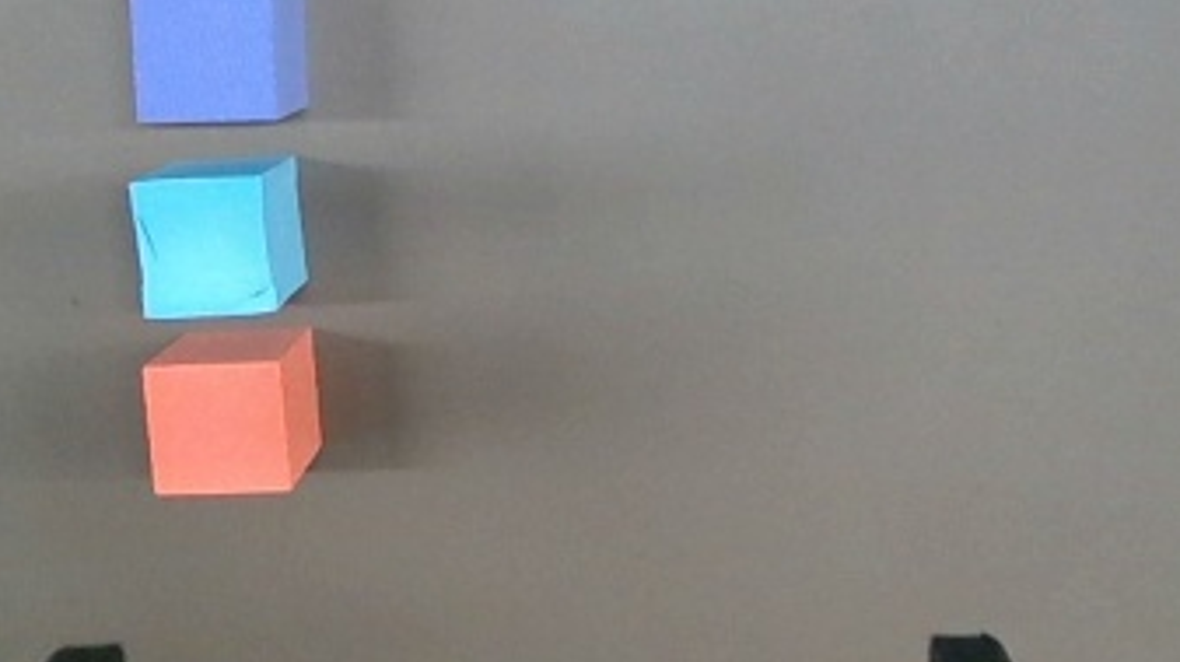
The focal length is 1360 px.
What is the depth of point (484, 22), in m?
0.629
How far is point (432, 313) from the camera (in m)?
0.652
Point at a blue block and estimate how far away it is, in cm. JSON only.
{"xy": [218, 218], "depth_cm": 58.1}
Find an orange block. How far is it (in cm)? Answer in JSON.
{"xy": [236, 425], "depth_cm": 59.9}
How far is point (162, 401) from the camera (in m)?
0.599
